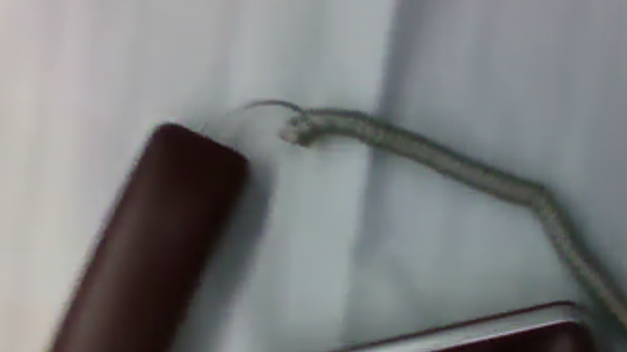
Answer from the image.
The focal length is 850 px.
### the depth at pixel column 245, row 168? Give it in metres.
That's 0.378 m.

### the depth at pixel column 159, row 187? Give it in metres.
That's 0.367 m.

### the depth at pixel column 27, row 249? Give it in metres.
That's 0.395 m.

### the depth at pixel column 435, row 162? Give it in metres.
That's 0.380 m.

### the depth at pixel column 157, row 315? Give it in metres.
That's 0.362 m.

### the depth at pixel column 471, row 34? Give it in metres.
That's 0.394 m.

